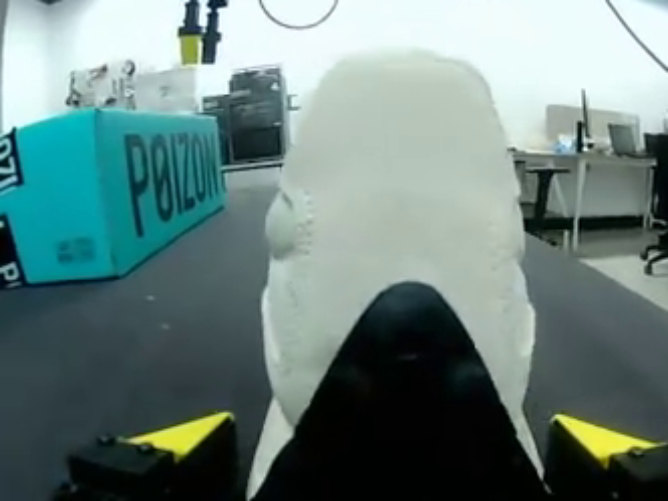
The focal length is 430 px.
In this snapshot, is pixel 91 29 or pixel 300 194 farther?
pixel 91 29

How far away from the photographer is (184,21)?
1.380ft

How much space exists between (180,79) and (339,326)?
120.82 inches

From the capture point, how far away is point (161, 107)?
2697mm

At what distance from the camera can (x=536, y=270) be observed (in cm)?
30.6

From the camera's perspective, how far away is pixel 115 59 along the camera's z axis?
2.897 meters

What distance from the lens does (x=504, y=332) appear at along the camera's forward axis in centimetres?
8.0

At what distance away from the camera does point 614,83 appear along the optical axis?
2.871 m

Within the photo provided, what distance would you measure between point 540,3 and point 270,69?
2.199m

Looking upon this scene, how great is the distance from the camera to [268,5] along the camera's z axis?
9.174ft

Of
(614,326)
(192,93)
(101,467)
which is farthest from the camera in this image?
(192,93)

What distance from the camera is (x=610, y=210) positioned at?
10.305ft

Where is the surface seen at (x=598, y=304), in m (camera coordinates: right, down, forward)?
(0.168, 0.033, 0.232)

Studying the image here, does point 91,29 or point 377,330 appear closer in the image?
point 377,330

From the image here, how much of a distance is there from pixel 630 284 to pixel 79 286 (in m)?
2.627

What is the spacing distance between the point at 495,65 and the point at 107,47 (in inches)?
123.37

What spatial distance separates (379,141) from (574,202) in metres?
3.327

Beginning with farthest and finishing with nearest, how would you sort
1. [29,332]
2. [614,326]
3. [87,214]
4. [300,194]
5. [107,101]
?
1. [107,101]
2. [87,214]
3. [29,332]
4. [614,326]
5. [300,194]

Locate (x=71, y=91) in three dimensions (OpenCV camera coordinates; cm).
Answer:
(-229.8, -137.8, 296.5)

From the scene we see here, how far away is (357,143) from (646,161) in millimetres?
3461

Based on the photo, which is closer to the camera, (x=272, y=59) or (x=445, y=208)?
(x=445, y=208)

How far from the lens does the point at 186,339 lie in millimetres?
236

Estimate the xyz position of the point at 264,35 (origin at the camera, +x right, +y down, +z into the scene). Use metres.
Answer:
(-0.553, -1.600, 2.853)
